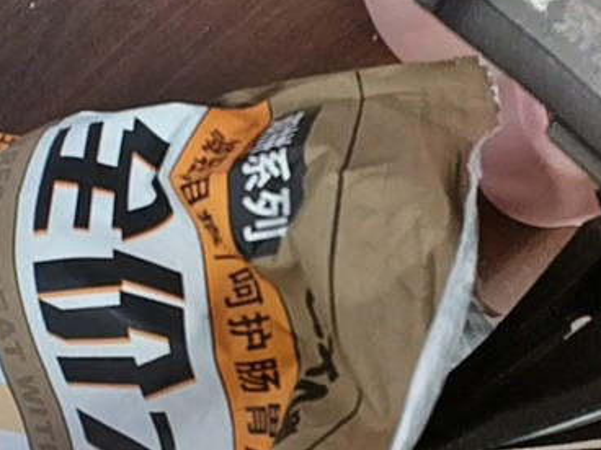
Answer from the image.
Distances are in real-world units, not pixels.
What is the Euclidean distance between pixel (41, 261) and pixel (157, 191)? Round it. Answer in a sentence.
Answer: I get 0.04 m.
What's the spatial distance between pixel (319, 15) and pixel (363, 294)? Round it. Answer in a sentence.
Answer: I get 0.20 m.
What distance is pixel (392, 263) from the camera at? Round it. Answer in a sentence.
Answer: I'd say 0.12 m.
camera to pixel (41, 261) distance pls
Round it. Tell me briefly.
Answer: Somewhere near 0.15 m.
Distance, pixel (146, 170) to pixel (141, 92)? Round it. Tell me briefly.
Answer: Roughly 0.15 m in a straight line.
